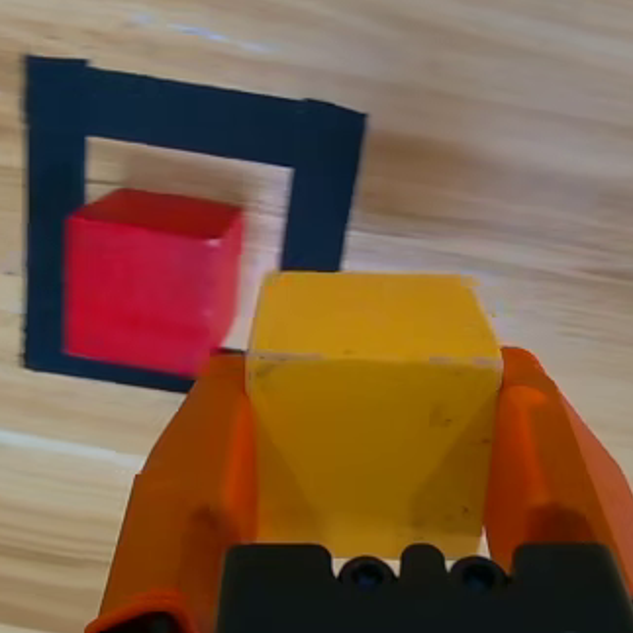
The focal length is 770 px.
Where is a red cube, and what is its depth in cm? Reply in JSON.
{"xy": [149, 257], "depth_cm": 20.3}
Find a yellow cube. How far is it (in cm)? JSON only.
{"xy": [371, 367], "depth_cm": 12.4}
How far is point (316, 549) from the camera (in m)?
0.083
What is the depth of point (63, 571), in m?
0.297
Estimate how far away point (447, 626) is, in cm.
7.3
